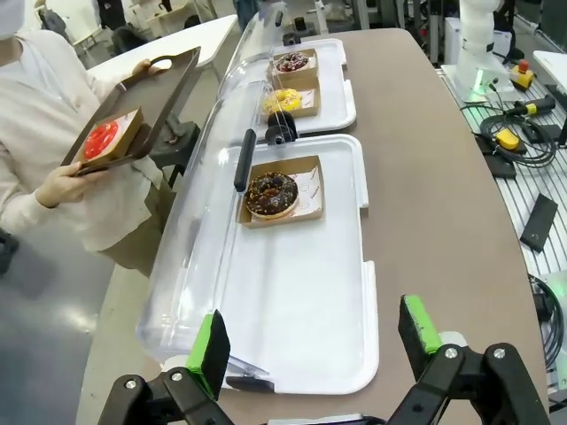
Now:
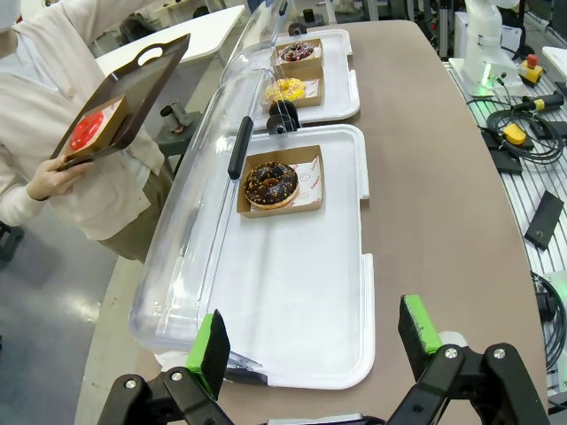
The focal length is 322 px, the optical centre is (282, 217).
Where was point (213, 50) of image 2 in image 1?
[207, 60]
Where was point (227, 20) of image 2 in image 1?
[220, 30]
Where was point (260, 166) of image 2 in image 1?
[261, 177]
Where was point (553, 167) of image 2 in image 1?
[546, 170]
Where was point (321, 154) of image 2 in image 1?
[319, 164]
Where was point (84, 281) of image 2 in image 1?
[80, 292]
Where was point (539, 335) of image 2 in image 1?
[537, 335]
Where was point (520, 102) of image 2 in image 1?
[512, 107]
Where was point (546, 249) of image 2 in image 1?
[541, 251]
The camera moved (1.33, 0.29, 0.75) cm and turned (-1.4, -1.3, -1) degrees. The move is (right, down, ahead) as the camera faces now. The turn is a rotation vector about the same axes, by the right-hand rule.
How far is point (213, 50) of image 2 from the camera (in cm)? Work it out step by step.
In image 1: (207, 60)
Lens distortion: too large to triangulate
Depth ~ 108.5 cm
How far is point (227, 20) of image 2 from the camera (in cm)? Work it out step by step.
In image 1: (220, 30)
Lens distortion: too large to triangulate
Depth ~ 125.4 cm
